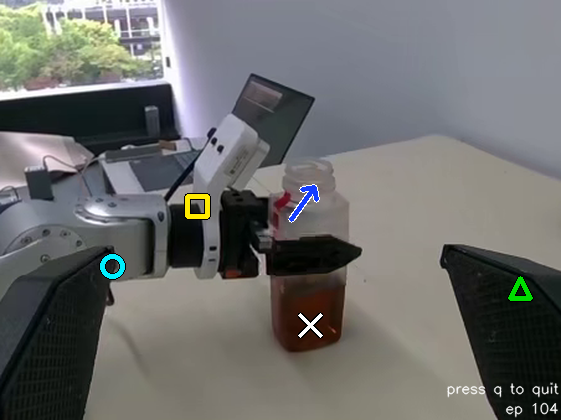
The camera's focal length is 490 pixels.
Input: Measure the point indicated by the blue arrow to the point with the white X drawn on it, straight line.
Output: Approximately 107 mm.
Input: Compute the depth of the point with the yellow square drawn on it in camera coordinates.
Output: It's 323 mm away.
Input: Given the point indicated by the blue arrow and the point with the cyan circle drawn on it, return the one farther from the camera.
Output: Looks like the point indicated by the blue arrow.
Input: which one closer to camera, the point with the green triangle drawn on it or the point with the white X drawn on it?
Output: The point with the green triangle drawn on it is the nearer one.
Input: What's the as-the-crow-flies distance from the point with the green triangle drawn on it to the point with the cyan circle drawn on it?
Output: Straight line: 74 mm.
